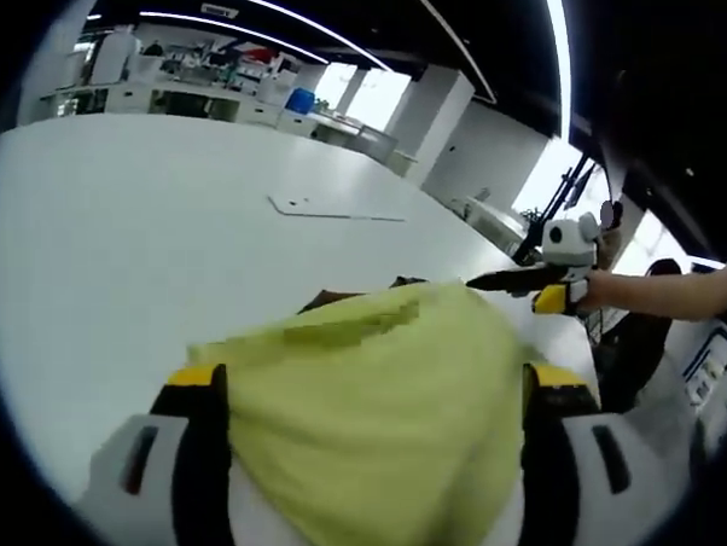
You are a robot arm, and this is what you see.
Which has the lower depth value, the spot at [434, 251] or the soft yellow-green cloth garment at [374, 400]?
Options: the soft yellow-green cloth garment at [374, 400] | the spot at [434, 251]
the soft yellow-green cloth garment at [374, 400]
Which has the lower depth value, the spot at [285, 396] or the spot at [500, 127]?
Options: the spot at [500, 127] | the spot at [285, 396]
the spot at [285, 396]
Which has the lower depth value, the spot at [227, 179] or the spot at [181, 186]?
Options: the spot at [227, 179] | the spot at [181, 186]
the spot at [181, 186]
Which has the lower depth value, the spot at [360, 268] or the spot at [359, 111]?
Options: the spot at [359, 111] | the spot at [360, 268]
the spot at [360, 268]
